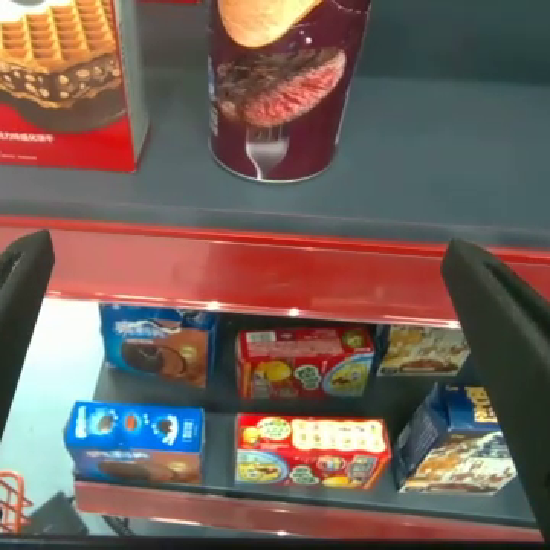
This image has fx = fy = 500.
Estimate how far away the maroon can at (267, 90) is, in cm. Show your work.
Physical size ≈ 5.8 cm
Edges: (210, 90), (349, 90)
Size in the image = 349 - 210 = 139 px
Distance from the camera = focal length * physical size / size in the image = 500 * 5.8 / 139 = 20.9 cm
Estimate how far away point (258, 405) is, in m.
0.56
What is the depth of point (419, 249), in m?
0.21
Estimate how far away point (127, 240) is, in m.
0.23
